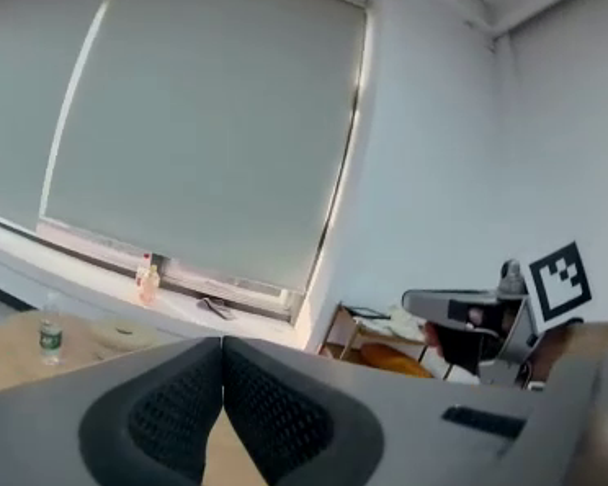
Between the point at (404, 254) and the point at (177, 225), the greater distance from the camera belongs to the point at (404, 254).
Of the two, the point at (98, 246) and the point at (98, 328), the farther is the point at (98, 246).
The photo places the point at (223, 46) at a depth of 4.1 feet.
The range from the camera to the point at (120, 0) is 3.1 feet.
